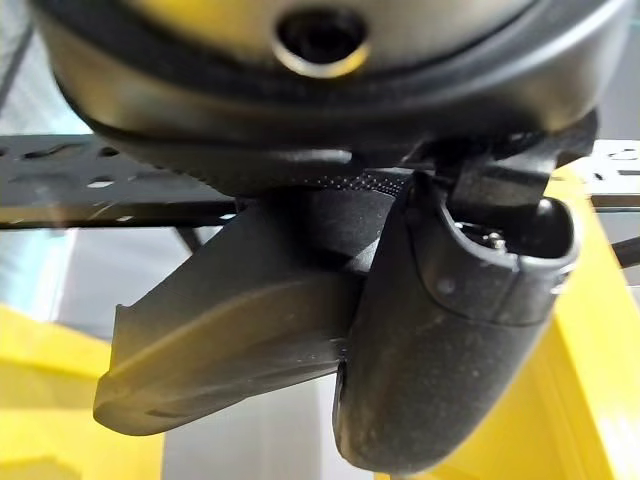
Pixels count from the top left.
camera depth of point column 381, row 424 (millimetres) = 84
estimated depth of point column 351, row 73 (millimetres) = 45
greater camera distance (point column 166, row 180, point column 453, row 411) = point column 166, row 180
